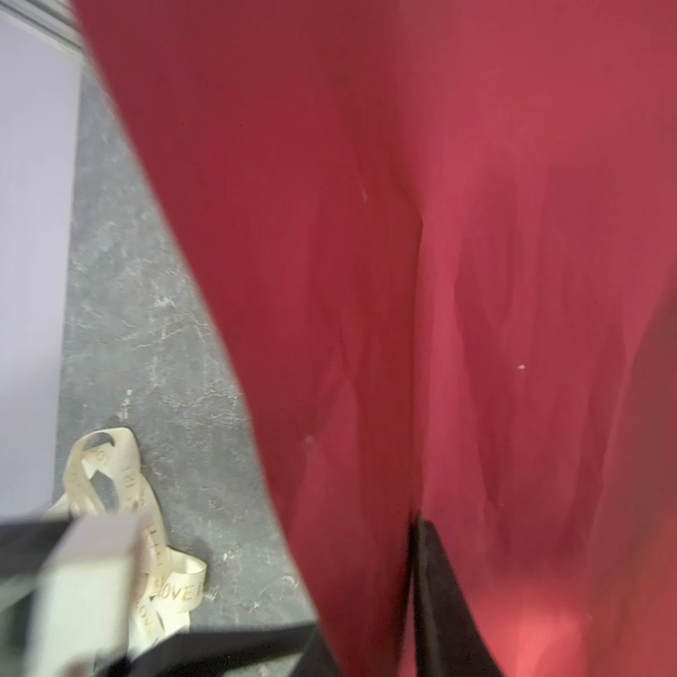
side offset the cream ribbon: left 18.3 cm
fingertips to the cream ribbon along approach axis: 14.0 cm
